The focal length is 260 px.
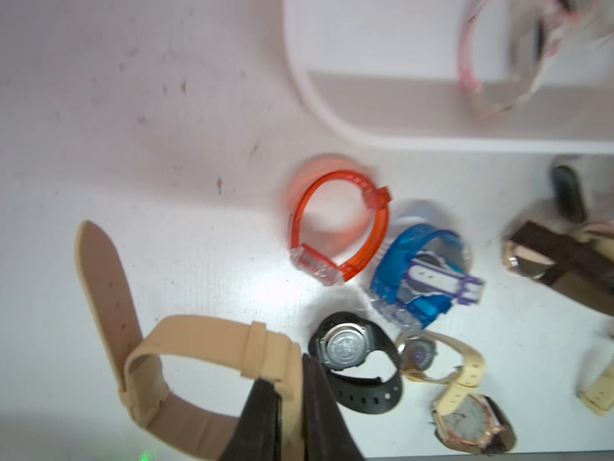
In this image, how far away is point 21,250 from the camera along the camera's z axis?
167 mm

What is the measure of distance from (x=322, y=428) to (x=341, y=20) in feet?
0.66

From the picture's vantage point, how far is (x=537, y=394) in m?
0.26

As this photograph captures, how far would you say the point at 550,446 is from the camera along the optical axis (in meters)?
0.28

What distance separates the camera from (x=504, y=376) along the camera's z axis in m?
0.25

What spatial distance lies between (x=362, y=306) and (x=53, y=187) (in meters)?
0.24

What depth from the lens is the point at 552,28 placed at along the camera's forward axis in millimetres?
166

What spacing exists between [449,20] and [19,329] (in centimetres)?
36.8

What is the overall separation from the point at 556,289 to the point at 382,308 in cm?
14.2

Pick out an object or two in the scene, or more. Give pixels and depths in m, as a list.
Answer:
- shallow white plastic storage box [476,145]: 0.198 m

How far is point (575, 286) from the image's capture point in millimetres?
203

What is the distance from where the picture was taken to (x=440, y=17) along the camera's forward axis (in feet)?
0.57

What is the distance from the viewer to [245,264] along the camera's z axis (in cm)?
19.3

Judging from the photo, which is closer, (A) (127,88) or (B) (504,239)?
(A) (127,88)

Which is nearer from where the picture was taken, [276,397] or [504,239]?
[276,397]

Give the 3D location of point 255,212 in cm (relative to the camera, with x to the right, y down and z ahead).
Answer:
(-3.8, -1.2, 18.6)

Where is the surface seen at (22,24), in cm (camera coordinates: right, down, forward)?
(-17.2, -11.7, 14.1)

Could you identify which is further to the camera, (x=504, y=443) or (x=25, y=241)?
(x=504, y=443)
